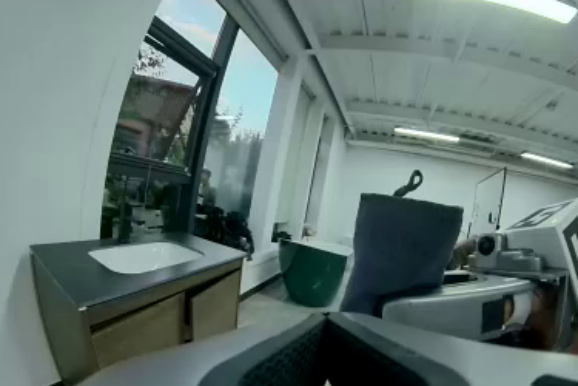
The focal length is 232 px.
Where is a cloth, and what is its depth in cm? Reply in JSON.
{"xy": [405, 252], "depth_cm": 12.7}
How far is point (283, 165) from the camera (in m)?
2.572
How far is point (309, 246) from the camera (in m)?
2.240
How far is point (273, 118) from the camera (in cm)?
246.2
